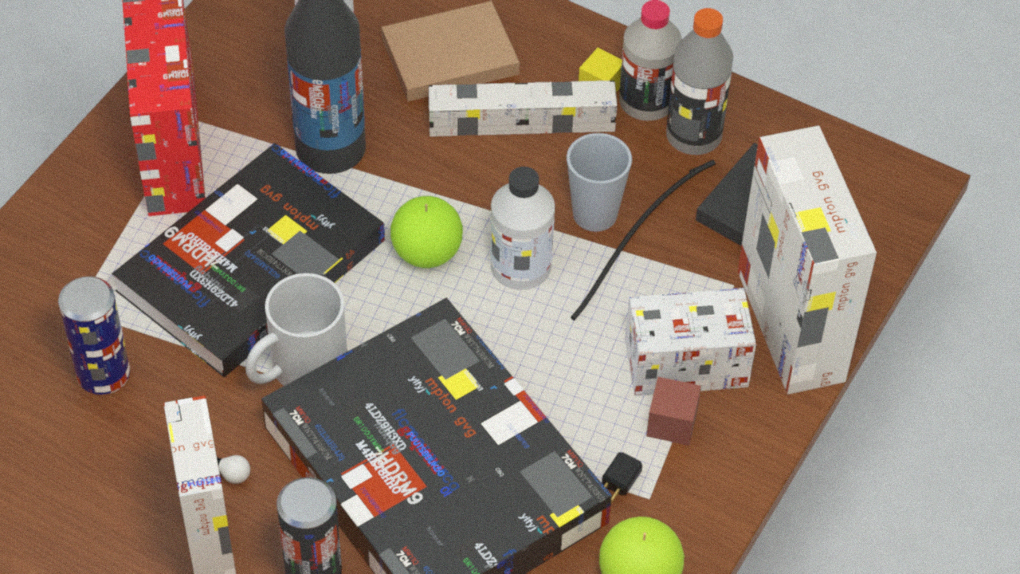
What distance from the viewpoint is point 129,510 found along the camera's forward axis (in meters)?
2.193

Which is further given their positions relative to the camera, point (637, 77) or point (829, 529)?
point (829, 529)

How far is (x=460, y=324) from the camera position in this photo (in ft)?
7.427

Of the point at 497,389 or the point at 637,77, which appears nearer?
the point at 497,389

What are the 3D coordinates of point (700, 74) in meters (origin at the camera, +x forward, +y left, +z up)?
(2.366, -0.197, 0.220)

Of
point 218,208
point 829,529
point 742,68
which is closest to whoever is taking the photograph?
point 218,208

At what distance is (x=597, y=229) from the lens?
2401 millimetres

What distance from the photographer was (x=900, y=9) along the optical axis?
11.337ft

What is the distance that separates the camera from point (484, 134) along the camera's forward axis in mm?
2478

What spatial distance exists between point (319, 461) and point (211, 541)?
0.148 m

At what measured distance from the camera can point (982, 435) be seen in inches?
118.27

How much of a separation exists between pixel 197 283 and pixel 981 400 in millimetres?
1196

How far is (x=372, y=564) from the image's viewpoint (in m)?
2.146

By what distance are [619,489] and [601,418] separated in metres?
0.090

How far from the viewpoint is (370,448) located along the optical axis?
2176 mm

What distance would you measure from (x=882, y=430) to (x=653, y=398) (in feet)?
2.811

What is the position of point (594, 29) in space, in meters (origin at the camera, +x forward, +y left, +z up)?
(2.575, -0.095, 0.290)
